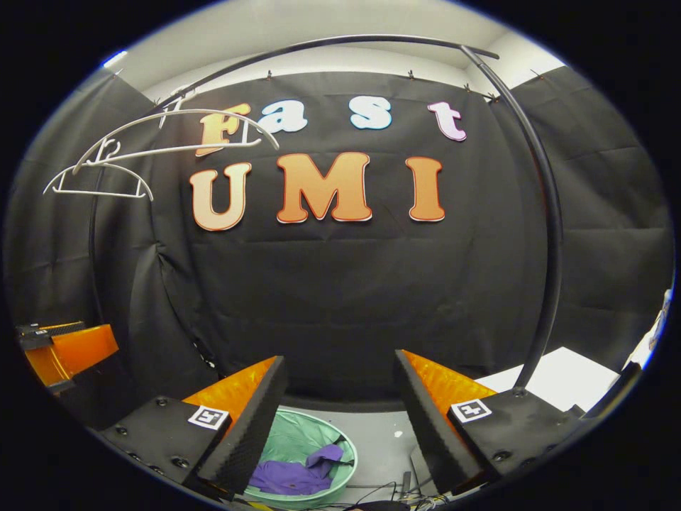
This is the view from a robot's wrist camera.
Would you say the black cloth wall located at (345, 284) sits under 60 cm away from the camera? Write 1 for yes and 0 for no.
0
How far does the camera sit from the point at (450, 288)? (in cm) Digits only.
87.1
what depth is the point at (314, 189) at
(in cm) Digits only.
84.7
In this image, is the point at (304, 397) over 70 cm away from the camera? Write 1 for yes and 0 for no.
1
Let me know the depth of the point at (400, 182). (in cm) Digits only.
84.5
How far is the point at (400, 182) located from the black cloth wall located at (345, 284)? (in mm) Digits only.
513
